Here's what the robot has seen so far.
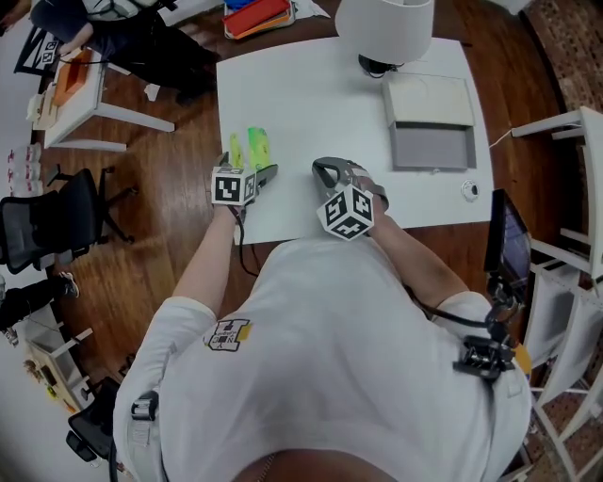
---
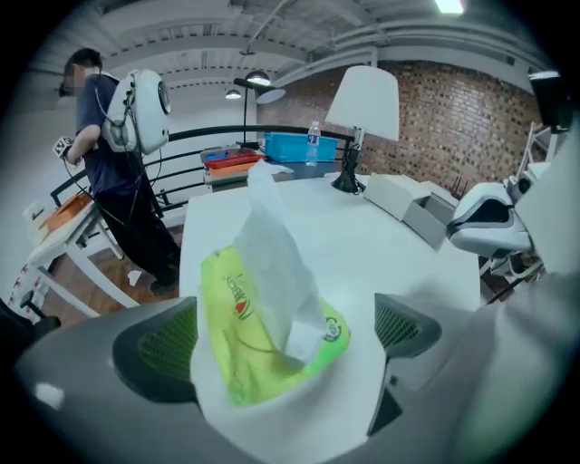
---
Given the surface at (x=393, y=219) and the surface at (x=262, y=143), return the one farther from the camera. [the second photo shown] The surface at (x=262, y=143)
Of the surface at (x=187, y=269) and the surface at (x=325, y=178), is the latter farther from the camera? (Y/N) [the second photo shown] Y
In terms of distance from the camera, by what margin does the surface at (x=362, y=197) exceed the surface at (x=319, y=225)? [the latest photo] 0.135m
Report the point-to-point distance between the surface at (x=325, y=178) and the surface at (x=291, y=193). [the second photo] 0.232m
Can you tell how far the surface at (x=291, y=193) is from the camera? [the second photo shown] 0.372m
